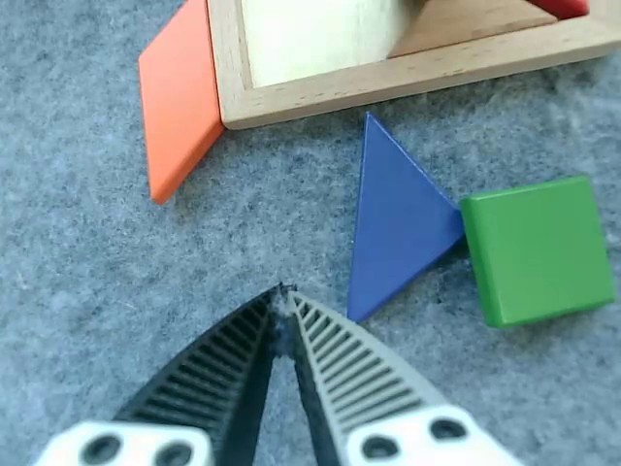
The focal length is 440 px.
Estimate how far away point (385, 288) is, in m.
0.125
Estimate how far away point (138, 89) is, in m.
0.157
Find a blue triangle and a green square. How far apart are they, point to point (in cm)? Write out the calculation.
Blue triangle: pixel (393, 228), depth ≈ 12.6 cm
Green square: pixel (539, 250), depth ≈ 11.2 cm
Gap across the image ≈ 3.5 cm
Depth gap = 12.6 - 11.2 = 1.4 cm
Total distance = √(gap across the image² + depth gap²) = √(3.5² + 1.4²) = 3.8 cm
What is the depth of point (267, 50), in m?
0.148
